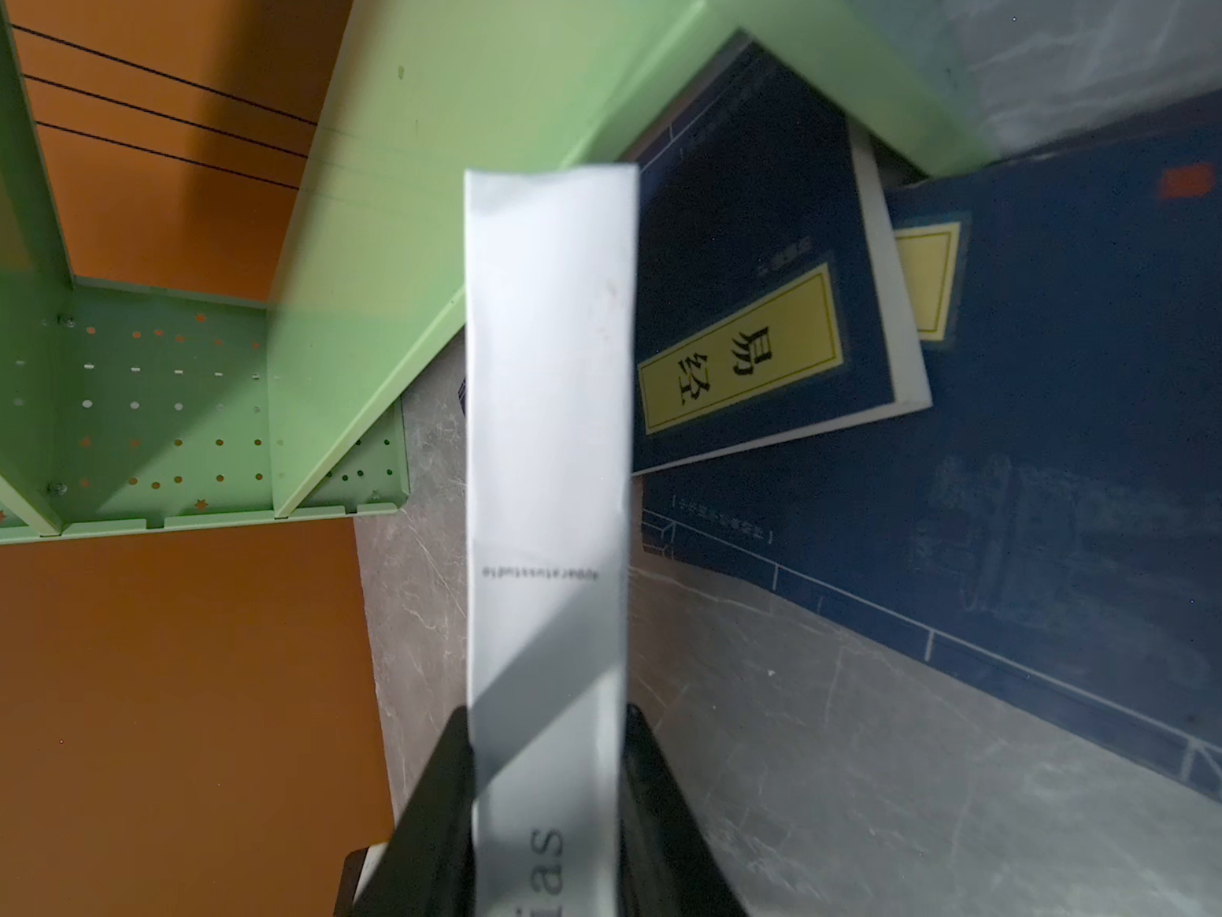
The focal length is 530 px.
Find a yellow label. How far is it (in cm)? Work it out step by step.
Pixel: (775, 340)
Edge pixels: (726, 318), (754, 395)
Span in the image = √((754 - 726)² + (395 - 318)²) = 82 px
Real span ≈ 2.9 cm
Distance from the camera = focal length × real span / span in the image = 530 × 2.9 / 82 = 18.7 cm
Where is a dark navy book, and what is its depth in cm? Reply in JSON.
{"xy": [1064, 534], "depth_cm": 13.0}
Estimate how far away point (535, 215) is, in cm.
7.3
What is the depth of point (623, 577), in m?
0.075
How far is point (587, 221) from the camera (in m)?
0.073
